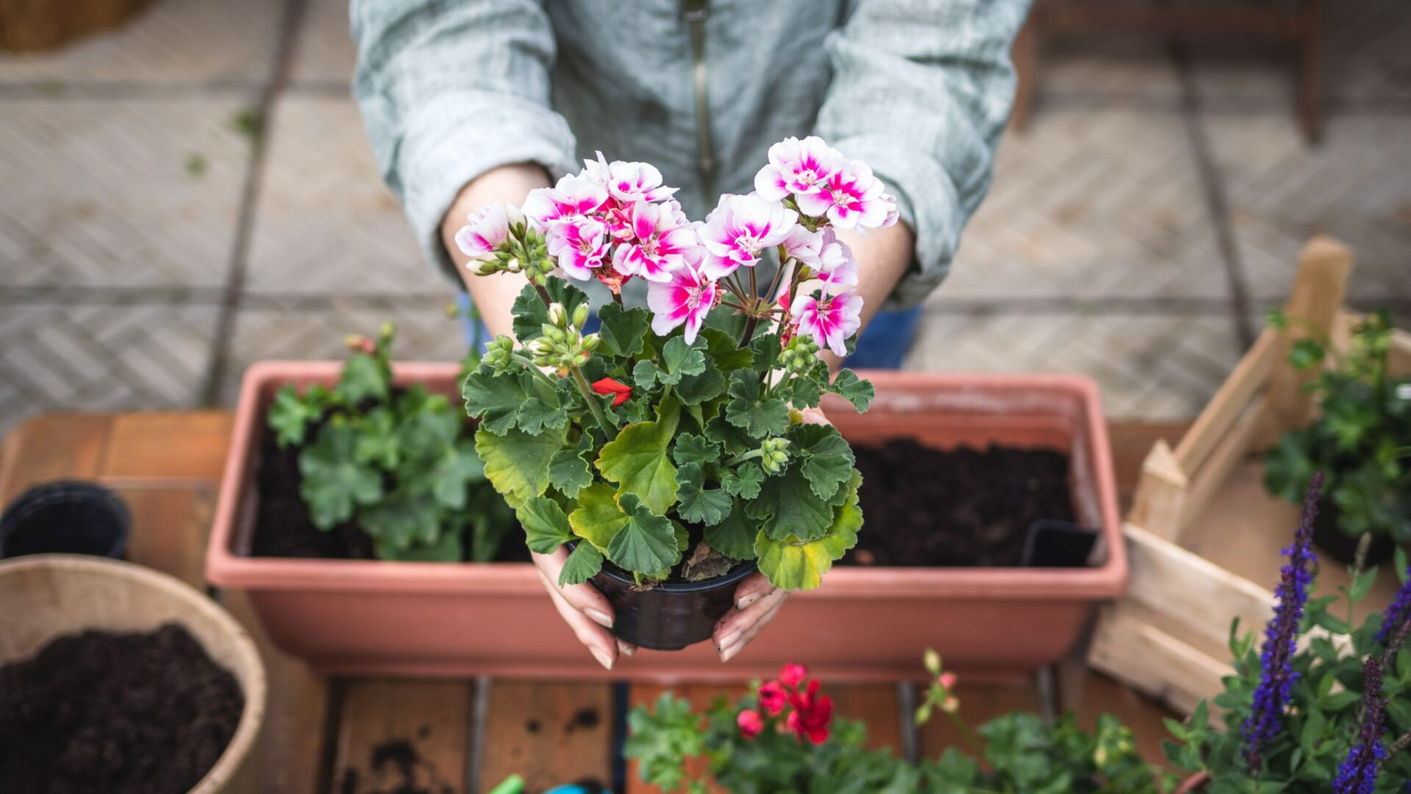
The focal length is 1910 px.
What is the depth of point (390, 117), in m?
1.435
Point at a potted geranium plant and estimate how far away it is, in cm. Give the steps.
Location: (677, 384)
Opposite edges: (648, 648), (775, 147)
Span in the image = sqrt((775 - 648)^2 + (648 - 147)^2) = 517 px
True span ≈ 29.8 cm
Depth = focal length * true span / span in the image = 1910 * 29.8 / 517 = 110.1 cm
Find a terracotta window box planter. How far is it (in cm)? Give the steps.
Location: (813, 623)
Opposite edges: (213, 581), (1116, 539)
Span in the image = sqrt((1116 - 213)^2 + (581 - 539)^2) = 904 px
True span ≈ 70.8 cm
Depth = focal length * true span / span in the image = 1910 * 70.8 / 904 = 149.6 cm
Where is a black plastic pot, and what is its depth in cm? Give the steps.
Location: (668, 608)
Opposite edges: (613, 611), (734, 602)
Span in the image = sqrt((734 - 613)^2 + (611 - 602)^2) = 121 px
True span ≈ 7.6 cm
Depth = focal length * true span / span in the image = 1910 * 7.6 / 121 = 120.0 cm
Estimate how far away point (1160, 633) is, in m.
1.475
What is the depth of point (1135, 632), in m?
1.481
